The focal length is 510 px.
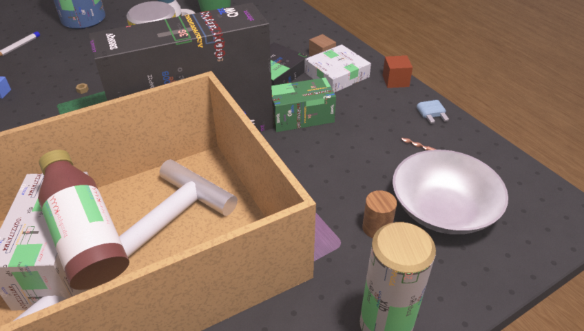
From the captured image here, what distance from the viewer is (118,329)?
451 millimetres

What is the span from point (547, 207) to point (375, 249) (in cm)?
32.5

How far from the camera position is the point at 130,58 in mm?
597

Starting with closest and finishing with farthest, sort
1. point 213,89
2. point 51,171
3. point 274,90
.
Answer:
point 51,171 < point 213,89 < point 274,90

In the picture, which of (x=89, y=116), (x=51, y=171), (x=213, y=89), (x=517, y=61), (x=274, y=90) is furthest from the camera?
(x=517, y=61)

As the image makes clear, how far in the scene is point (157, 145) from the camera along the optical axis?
26.31 inches

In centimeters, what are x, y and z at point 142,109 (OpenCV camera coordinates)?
(-18.2, -6.8, 62.5)

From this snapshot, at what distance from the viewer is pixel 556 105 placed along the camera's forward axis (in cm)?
186.0

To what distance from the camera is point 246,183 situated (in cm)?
64.9

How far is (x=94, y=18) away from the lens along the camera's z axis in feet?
3.19

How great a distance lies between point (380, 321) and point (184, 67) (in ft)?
1.23

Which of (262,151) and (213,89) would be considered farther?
(213,89)

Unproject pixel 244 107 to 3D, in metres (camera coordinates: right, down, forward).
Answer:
(-0.066, -0.080, 0.708)

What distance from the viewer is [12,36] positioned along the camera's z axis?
960 mm

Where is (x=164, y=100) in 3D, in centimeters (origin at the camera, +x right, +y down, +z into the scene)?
(-15.8, -8.0, 63.1)

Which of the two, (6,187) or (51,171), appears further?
(6,187)

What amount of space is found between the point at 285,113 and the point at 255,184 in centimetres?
15.2

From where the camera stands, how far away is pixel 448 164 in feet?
2.17

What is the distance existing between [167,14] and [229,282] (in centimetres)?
47.1

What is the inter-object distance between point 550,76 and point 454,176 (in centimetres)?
160.0

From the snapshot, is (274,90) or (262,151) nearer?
(262,151)

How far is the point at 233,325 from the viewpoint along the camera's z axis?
0.52m

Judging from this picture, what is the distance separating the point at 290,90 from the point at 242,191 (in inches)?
6.91
